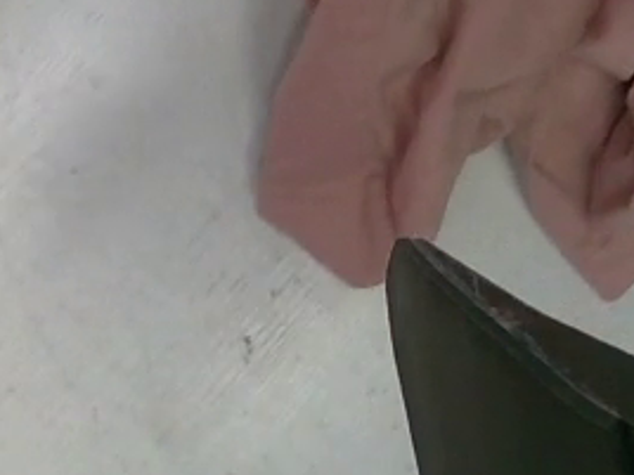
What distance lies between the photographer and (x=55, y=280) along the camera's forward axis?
38.8 centimetres

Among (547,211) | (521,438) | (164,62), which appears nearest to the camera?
(521,438)

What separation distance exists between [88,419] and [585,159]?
0.240 metres

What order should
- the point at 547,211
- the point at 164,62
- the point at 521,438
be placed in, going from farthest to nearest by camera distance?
1. the point at 547,211
2. the point at 164,62
3. the point at 521,438

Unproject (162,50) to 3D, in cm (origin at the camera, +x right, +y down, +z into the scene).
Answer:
(-6.5, -7.9, 38.4)

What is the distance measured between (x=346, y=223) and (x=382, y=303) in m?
0.044

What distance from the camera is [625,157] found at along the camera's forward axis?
404 mm

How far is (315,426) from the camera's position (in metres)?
0.423

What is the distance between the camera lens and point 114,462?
40.5 centimetres

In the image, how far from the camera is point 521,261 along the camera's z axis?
0.433 meters

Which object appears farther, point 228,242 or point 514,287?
point 514,287

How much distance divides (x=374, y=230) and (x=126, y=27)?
13.3 cm

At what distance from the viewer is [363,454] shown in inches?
16.93

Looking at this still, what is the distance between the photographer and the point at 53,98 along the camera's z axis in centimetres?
37.7

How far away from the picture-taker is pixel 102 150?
38.5 cm

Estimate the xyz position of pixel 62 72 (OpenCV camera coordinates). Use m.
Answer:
(-0.106, -0.069, 0.376)

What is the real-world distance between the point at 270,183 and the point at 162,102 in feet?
0.188

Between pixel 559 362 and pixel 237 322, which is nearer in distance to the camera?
pixel 559 362

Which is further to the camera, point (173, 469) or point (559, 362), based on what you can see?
point (173, 469)

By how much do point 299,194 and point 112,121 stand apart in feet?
0.278

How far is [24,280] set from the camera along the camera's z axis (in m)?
0.385

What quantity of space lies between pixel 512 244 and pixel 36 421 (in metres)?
0.222

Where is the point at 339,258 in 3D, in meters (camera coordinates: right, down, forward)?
(0.008, 0.009, 0.405)
